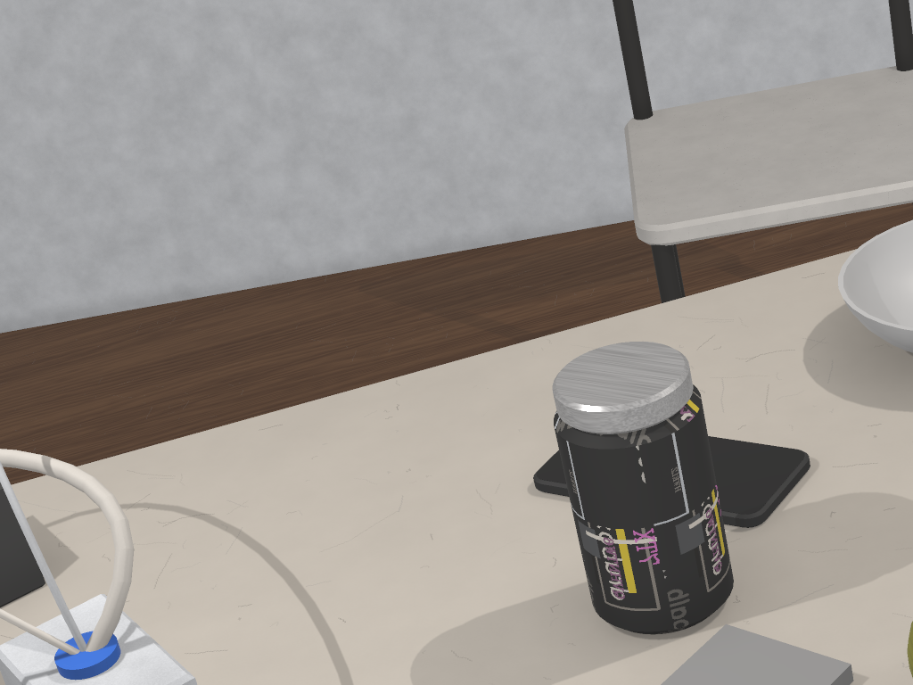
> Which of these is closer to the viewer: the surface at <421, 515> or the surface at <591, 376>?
the surface at <591, 376>
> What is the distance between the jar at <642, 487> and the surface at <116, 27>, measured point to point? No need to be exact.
285 cm
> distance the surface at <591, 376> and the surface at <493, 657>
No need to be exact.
15 cm
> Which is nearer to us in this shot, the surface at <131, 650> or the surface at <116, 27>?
the surface at <131, 650>
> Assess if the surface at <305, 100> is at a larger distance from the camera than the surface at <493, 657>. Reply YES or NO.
YES
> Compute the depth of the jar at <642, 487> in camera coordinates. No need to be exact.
94 cm
